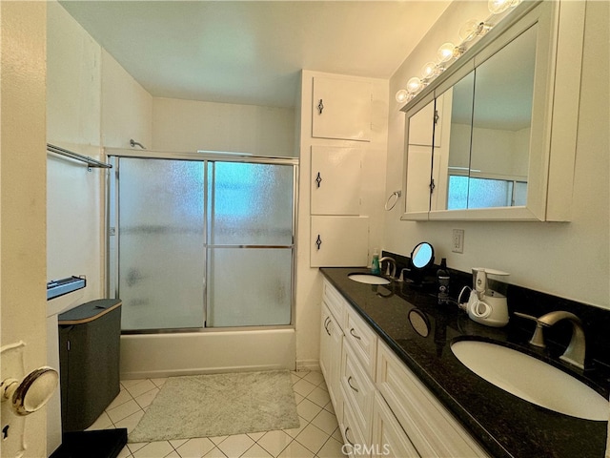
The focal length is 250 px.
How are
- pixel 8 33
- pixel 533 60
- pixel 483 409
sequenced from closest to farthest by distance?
pixel 8 33 → pixel 483 409 → pixel 533 60

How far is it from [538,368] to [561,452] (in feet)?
1.32

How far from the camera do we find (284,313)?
221 cm

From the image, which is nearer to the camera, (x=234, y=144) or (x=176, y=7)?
(x=176, y=7)

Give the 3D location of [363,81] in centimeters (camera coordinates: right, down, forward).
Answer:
(50, -126, 211)

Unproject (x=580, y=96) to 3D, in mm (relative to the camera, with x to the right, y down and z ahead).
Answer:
(895, -428, 797)

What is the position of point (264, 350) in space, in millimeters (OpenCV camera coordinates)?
(-347, 1042, 2107)

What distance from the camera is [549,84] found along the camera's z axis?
83cm

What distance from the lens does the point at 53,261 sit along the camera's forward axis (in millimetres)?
1454

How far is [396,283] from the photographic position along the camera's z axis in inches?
64.6

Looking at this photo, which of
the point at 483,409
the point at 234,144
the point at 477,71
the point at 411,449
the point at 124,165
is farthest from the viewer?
the point at 234,144

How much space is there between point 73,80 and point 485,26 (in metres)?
2.35

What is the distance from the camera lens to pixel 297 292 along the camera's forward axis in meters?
2.14

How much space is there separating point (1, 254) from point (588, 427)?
107cm

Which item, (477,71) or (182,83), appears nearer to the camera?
(477,71)

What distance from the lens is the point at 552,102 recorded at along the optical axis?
2.71ft

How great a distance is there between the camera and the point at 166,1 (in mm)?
1425

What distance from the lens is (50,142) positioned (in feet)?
4.59

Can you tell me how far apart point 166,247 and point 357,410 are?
1827 mm

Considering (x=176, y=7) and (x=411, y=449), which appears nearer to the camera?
(x=411, y=449)

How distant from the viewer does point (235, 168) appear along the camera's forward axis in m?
2.12

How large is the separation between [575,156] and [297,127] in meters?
1.95

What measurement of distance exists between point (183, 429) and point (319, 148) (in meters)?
2.18
